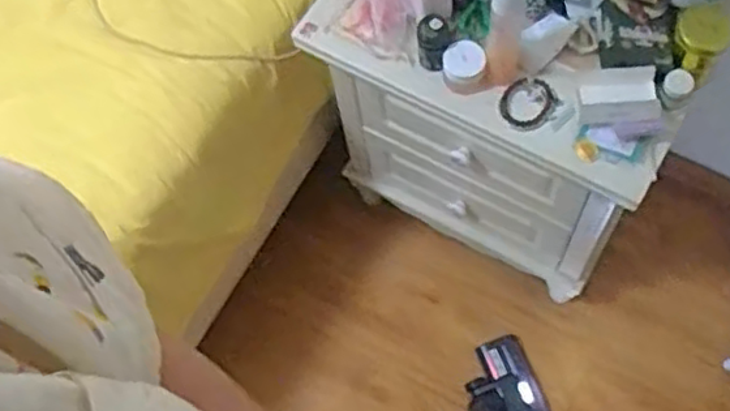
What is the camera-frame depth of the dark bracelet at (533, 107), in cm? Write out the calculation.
Opposite edges: (498, 103), (560, 103)
Actual size parallel to the image plane ~ 8.0 cm
Size in pixels = 560 - 498 = 62 px
Focal length ~ 770 px
Depth = focal length * actual size / size in pixels = 770 * 8.0 / 62 = 99.4 cm
